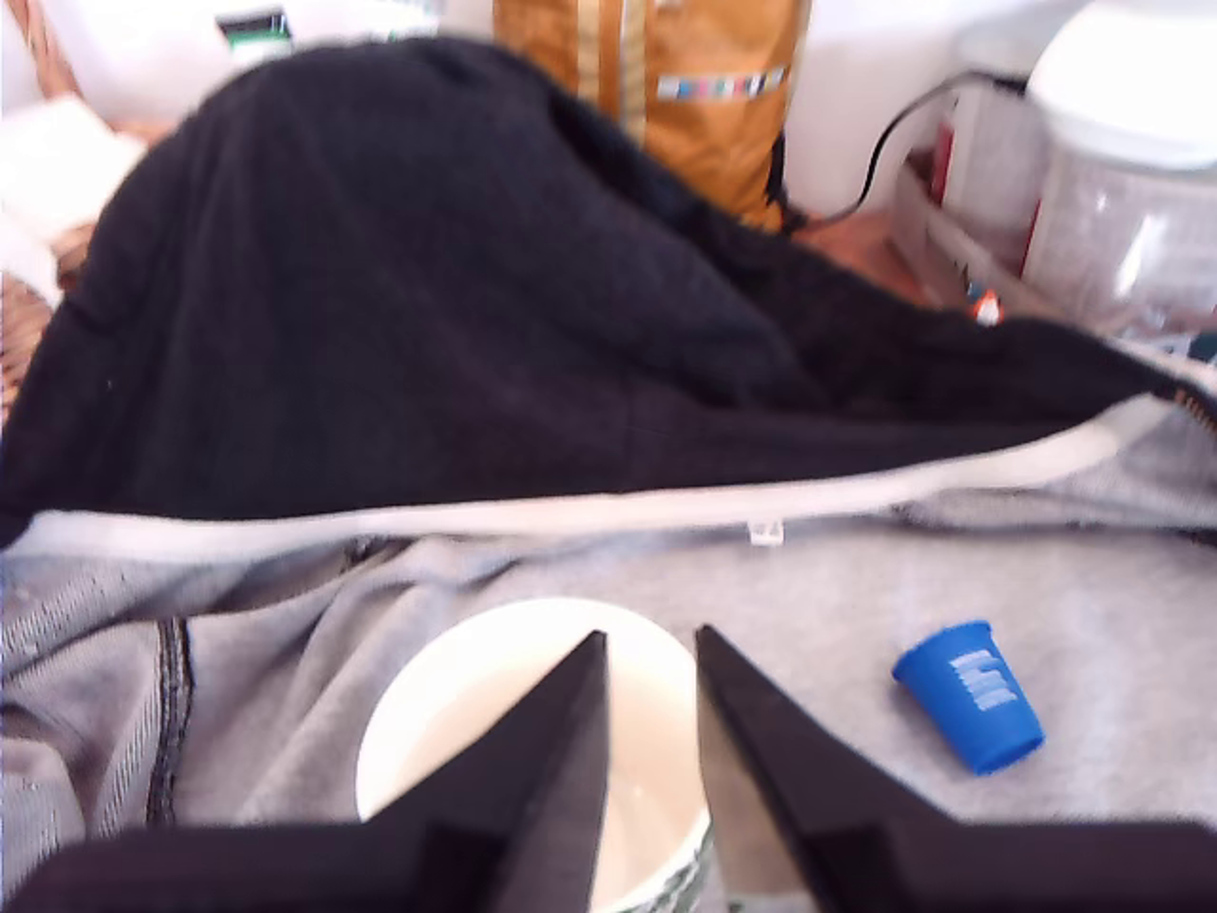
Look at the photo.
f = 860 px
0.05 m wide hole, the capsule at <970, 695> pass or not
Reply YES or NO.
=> YES
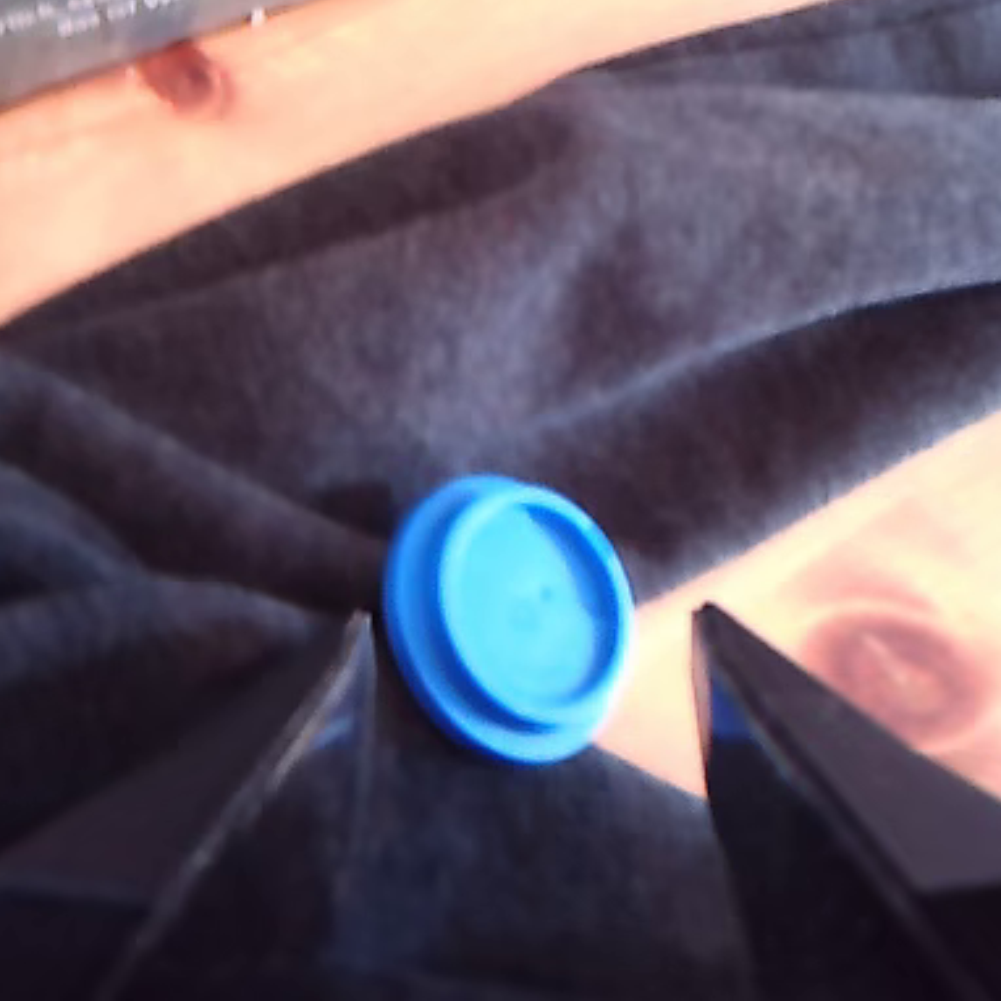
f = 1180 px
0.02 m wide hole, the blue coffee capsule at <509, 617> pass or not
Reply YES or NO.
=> NO
